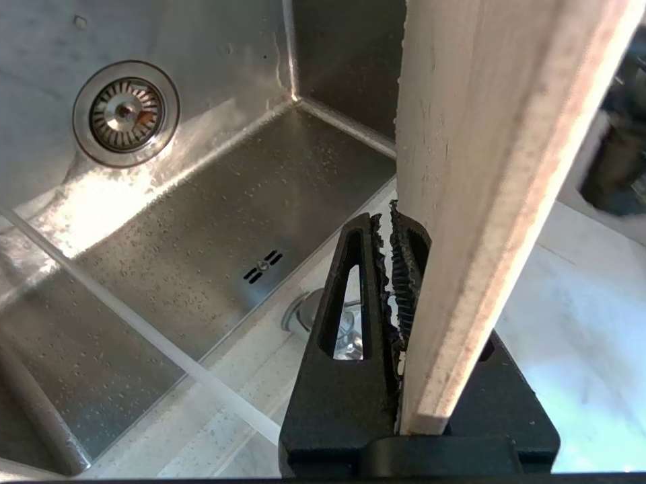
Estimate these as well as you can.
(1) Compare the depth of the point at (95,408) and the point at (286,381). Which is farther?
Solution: point at (286,381)
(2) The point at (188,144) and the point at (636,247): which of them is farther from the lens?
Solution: point at (636,247)
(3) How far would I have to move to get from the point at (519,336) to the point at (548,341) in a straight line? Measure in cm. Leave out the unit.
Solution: 3.9
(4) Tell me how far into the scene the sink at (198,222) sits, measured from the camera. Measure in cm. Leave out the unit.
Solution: 52.4
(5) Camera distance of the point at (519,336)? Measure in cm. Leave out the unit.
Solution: 54.9
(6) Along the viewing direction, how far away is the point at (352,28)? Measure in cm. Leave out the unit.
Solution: 51.0
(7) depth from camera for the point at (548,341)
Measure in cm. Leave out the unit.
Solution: 54.7
